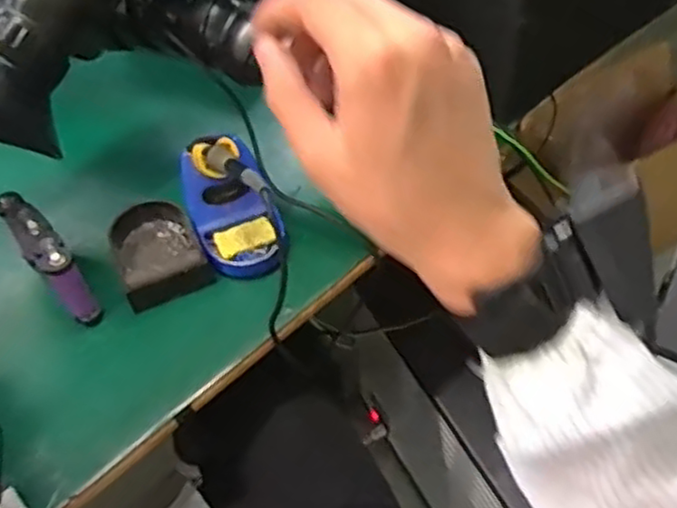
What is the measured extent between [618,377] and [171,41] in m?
0.51

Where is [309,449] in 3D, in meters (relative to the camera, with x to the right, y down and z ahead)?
(-0.027, 0.185, 0.666)

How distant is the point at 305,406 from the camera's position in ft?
2.22

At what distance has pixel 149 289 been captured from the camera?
63.9cm

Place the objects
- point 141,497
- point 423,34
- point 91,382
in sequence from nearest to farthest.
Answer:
1. point 423,34
2. point 91,382
3. point 141,497

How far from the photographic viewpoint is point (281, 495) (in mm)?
661

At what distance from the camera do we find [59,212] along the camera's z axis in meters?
0.75

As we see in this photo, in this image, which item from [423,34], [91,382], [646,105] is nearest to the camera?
[423,34]

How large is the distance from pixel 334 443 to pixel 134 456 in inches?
7.39

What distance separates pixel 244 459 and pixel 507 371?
0.44m

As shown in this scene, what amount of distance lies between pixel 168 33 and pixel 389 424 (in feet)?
2.79

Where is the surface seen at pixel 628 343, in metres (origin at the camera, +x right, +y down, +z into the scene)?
(0.127, 0.039, 0.304)

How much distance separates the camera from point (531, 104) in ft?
2.47

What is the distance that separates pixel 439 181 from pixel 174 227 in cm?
46.0

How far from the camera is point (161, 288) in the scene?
0.65 meters

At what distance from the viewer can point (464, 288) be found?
297 mm

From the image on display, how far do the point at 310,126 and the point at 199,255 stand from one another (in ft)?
1.20

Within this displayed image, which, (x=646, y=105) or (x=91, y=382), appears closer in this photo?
(x=91, y=382)

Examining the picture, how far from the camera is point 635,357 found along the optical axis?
0.984ft

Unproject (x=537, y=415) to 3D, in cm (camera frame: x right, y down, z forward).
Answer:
(8.4, 6.8, 29.4)

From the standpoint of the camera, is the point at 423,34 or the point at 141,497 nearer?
the point at 423,34

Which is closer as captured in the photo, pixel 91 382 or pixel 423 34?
pixel 423 34

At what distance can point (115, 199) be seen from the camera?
796 millimetres
